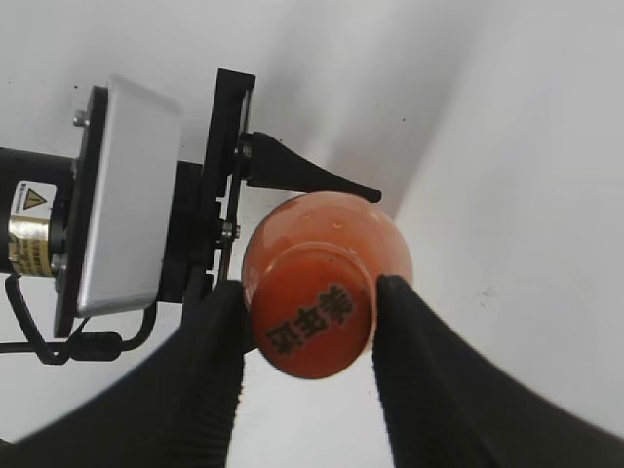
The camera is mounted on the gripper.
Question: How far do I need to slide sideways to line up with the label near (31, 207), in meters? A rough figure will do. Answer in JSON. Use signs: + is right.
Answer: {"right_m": -0.12}

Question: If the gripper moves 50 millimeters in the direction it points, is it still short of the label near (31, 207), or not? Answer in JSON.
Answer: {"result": true}

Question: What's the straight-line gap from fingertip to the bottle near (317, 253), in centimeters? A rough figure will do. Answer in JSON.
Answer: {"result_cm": 2}

